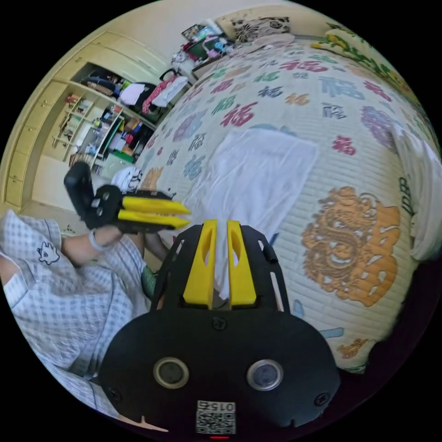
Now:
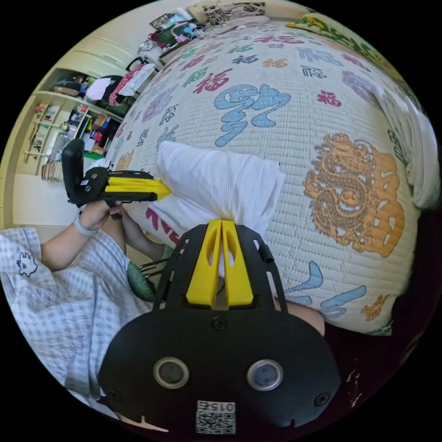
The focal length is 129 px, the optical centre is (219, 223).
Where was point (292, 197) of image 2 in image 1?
[290, 244]
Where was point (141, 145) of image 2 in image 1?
[170, 164]
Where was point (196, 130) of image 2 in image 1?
[220, 167]
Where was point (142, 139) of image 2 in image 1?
[171, 159]
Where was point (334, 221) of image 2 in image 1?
[322, 270]
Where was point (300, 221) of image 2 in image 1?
[293, 265]
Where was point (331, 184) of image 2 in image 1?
[327, 238]
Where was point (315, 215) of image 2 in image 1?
[306, 263]
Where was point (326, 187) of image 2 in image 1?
[322, 239]
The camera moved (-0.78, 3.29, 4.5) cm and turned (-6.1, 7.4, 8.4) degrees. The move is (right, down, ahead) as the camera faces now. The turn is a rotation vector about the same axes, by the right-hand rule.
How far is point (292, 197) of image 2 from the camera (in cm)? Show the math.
In image 1: (290, 244)
Lens distortion: too large to triangulate
Depth: about 15.4 cm
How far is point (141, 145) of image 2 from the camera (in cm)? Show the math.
In image 1: (170, 164)
Lens distortion: too large to triangulate
Depth: about 34.6 cm
